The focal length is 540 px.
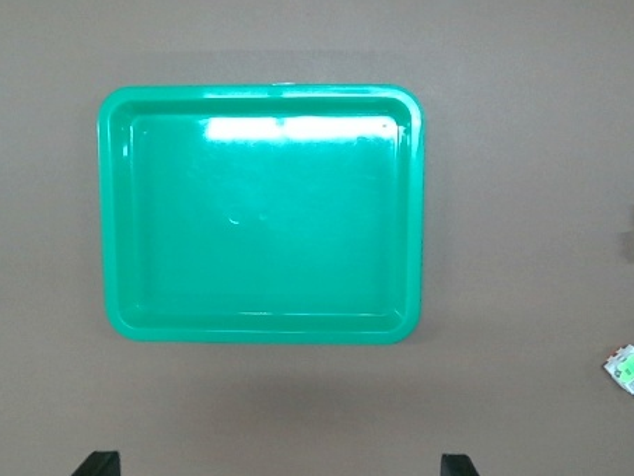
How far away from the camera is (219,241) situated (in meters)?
0.59

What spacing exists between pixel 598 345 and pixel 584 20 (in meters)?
0.34

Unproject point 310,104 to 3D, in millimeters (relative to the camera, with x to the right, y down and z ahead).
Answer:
(-7, -136, 558)

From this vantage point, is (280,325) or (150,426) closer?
(280,325)

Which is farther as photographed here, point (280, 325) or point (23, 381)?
point (23, 381)

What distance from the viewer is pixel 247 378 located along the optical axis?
0.60 m

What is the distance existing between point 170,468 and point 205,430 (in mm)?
63

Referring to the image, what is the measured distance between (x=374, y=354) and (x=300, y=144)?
0.24m

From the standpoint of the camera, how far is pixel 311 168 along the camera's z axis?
58.0cm

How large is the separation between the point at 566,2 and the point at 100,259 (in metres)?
0.56

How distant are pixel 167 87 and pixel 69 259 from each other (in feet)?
0.72

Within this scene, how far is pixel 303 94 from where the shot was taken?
1.791 feet

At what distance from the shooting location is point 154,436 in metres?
0.61

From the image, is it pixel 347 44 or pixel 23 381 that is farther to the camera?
pixel 23 381

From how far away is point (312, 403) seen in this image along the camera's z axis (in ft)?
1.97

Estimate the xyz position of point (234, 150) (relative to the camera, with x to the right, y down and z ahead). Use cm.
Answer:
(-8.8, -9.3, 58.1)

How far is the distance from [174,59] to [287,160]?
15.9 cm

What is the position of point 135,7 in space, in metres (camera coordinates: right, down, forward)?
(-0.191, -0.241, 0.575)

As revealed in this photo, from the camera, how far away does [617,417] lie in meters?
0.59

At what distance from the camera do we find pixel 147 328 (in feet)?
1.89

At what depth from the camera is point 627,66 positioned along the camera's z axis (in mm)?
561
